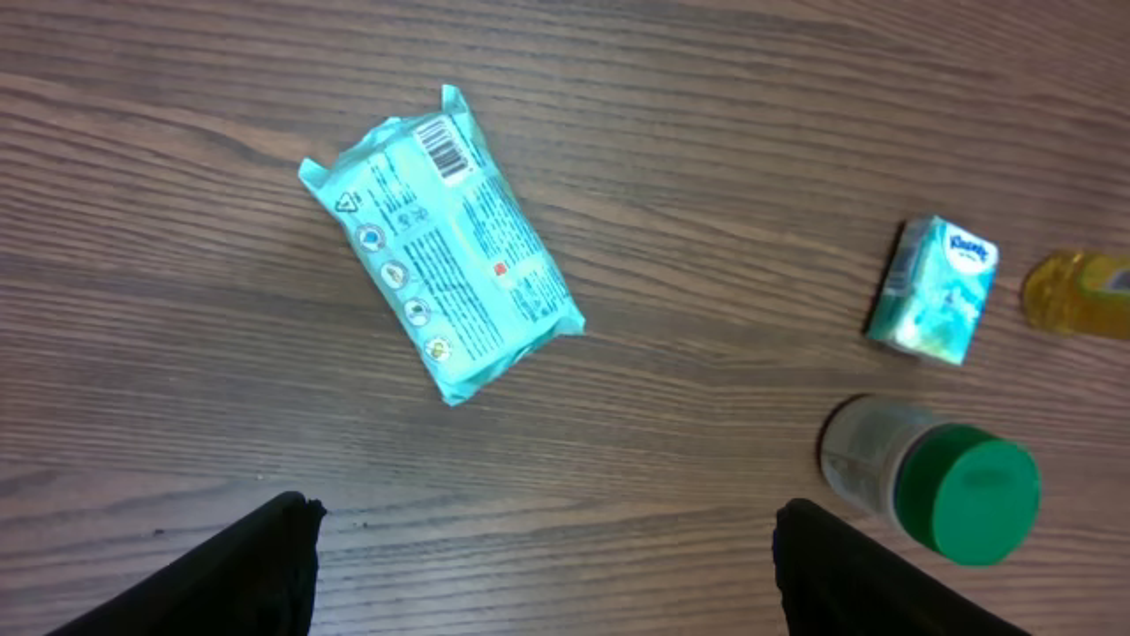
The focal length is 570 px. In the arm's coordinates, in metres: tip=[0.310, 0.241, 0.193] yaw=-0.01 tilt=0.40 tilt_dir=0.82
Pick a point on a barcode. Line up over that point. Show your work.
Barcode: pixel (436, 135)
Spot straight below the gripper: (458, 340)
Error right in the image ~ -0.008 m
Error up in the image ~ 0.091 m
Image right, in the arm's axes = (cos(yaw), sin(yaw)) = (cos(-0.01), sin(-0.01)) = (1.000, -0.010)
Image up, in the arm's axes = (-sin(yaw), cos(yaw)) = (0.010, 1.000)
Move = error right * image right + error up * image up = -0.008 * (1.000, -0.010) + 0.091 * (0.010, 1.000) = (-0.007, 0.091) m
Goal = tip + move = (0.310, 0.241) + (-0.007, 0.091) = (0.303, 0.332) m
Distance to move = sqrt((-0.007)**2 + 0.091**2) = 0.091 m
Lined up before moving (within 0.02 m)? 0.091 >= 0.02, so no
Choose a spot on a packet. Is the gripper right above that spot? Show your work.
Packet: pixel (414, 193)
Spot straight below the gripper: (458, 340)
Error right in the image ~ -0.018 m
Error up in the image ~ 0.066 m
Image right, in the arm's axes = (cos(yaw), sin(yaw)) = (cos(-0.01), sin(-0.01)) = (1.000, -0.010)
Image up, in the arm's axes = (-sin(yaw), cos(yaw)) = (0.010, 1.000)
Move = error right * image right + error up * image up = -0.018 * (1.000, -0.010) + 0.066 * (0.010, 1.000) = (-0.017, 0.066) m
Goal = tip + move = (0.310, 0.241) + (-0.017, 0.066) = (0.293, 0.307) m
Distance to move = sqrt((-0.017)**2 + 0.066**2) = 0.068 m
Lined up (within 0.02 m)? 0.068 >= 0.02, so no
